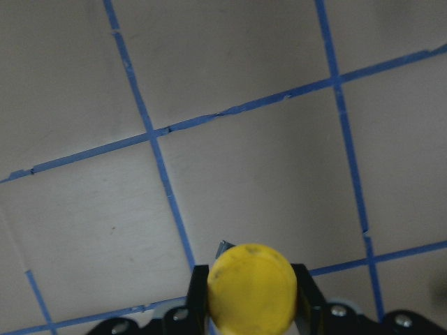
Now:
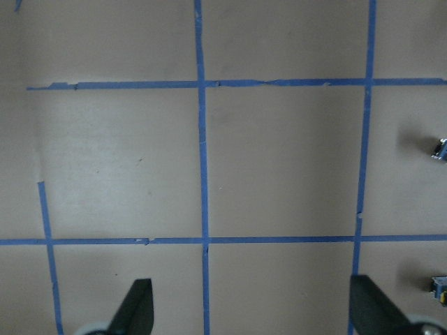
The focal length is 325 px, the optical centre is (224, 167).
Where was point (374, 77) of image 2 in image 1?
[340, 73]
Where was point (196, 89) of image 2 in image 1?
[148, 142]
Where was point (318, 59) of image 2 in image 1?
[268, 73]
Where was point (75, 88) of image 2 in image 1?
[32, 172]
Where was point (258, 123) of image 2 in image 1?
[223, 160]
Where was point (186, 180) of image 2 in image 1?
[166, 238]
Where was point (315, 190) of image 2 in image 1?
[309, 217]
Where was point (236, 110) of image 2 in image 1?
[195, 152]
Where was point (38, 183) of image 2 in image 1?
[26, 273]
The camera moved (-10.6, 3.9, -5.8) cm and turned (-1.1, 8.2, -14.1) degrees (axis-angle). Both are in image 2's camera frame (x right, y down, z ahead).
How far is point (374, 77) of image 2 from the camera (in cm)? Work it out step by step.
Same point in image 1: (340, 73)
Lens distortion: small
With the camera's turn undone = (340, 73) rotated by (1.1, -8.2, 14.1) degrees = (310, 95)
Shift in x = 310 - 374 = -64 px
Pixels from centre = 310 - 224 = 86 px
Depth = (focal length · move right - pixels from centre · move ahead) / shift = (325 · (-10.6) - 86 · (-5.8)) / (-64) = (-3445 - (-498.8)) / (-64) = -2946.2 / (-64) = 46.0 cm
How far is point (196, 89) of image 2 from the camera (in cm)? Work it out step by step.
Same point in image 1: (148, 142)
Lens distortion: small
With the camera's turn undone = (148, 142) rotated by (1.1, -8.2, 14.1) degrees = (107, 110)
Shift in x = 107 - 196 = -89 px
Pixels from centre = 107 - 224 = -117 px
Depth = (focal length · move right - pixels from centre · move ahead) / shift = (325 · (-10.6) - (-117) · (-5.8)) / (-89) = (-3445 - 678.6) / (-89) = -4123.6 / (-89) = 46.3 cm
